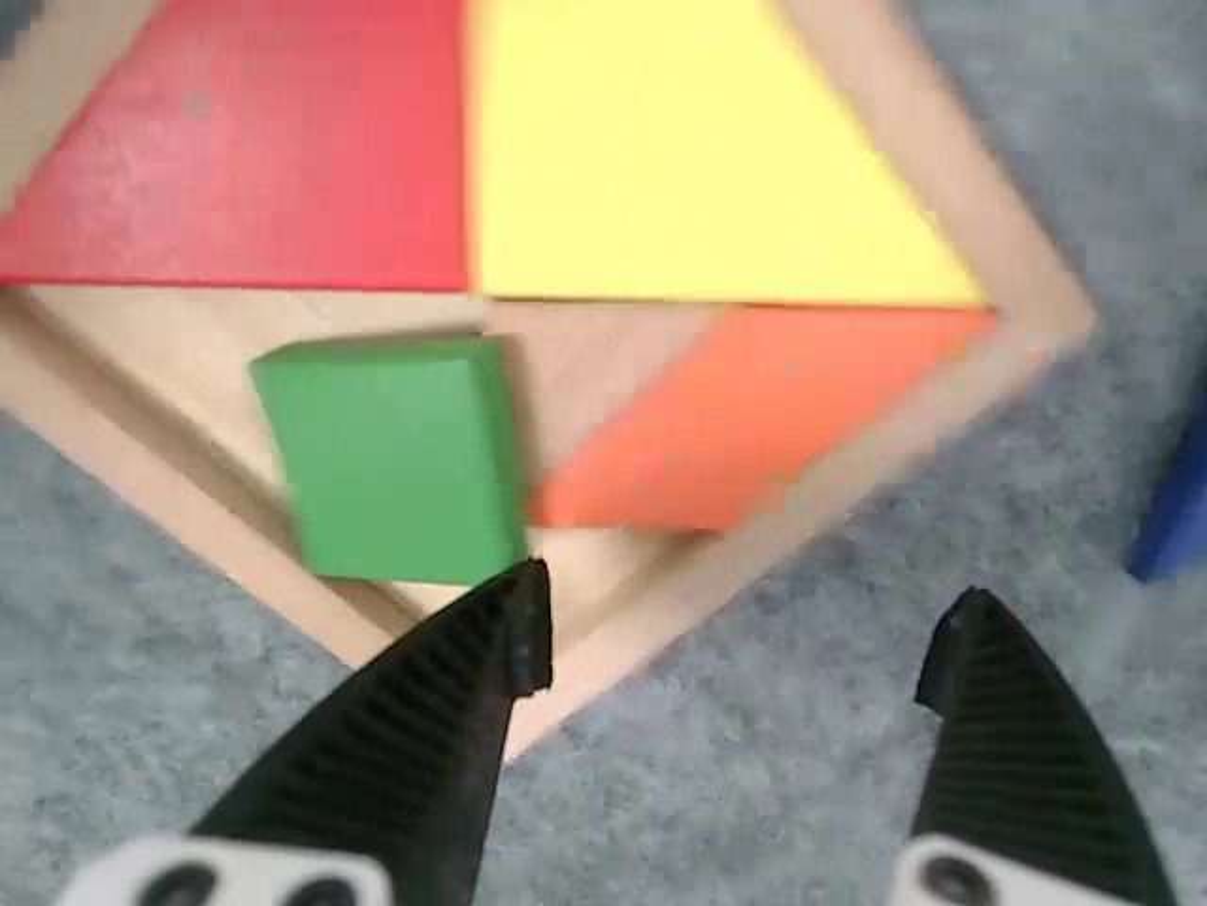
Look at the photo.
width across the green square (cm) ... 3.5
